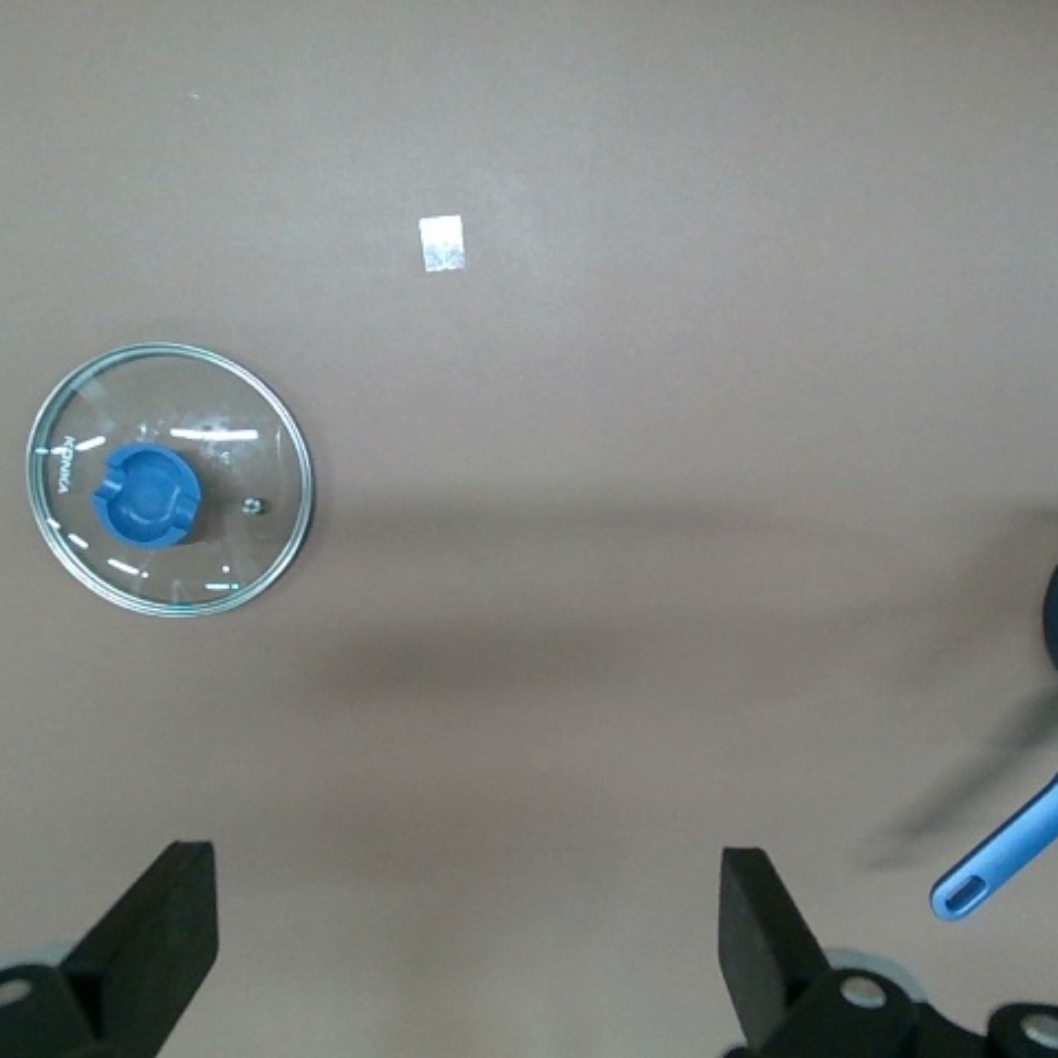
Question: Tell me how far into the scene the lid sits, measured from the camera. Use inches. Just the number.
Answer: 20.0

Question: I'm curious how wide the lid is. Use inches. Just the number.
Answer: 6.9

